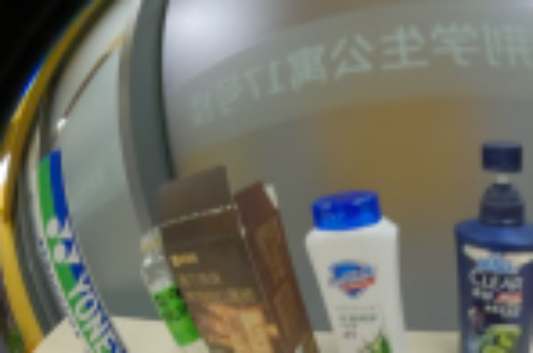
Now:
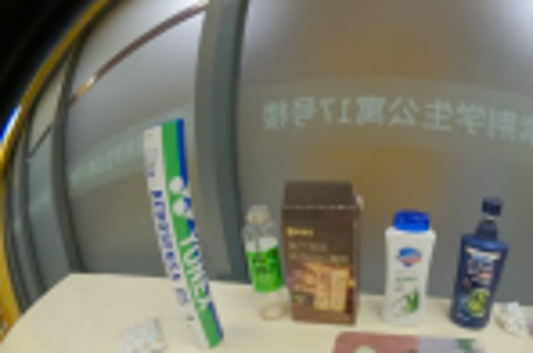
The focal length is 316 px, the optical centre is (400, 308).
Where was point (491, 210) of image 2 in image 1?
[502, 163]
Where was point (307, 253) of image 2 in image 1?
[202, 290]
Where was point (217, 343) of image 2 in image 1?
out of view
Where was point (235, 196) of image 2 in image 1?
hidden
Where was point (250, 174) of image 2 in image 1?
hidden
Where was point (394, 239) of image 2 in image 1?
[319, 250]
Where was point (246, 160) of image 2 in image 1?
[183, 171]
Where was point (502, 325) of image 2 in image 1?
out of view
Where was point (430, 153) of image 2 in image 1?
[403, 104]
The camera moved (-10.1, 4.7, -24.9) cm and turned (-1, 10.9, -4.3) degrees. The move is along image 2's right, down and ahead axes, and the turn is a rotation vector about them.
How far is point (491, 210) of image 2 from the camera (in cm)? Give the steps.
Same point in image 1: (502, 163)
Lens distortion: too large to triangulate
Depth by eye ~ 46.3 cm
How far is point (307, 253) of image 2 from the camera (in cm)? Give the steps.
Same point in image 1: (202, 290)
Lens distortion: too large to triangulate
Depth by eye ~ 48.2 cm
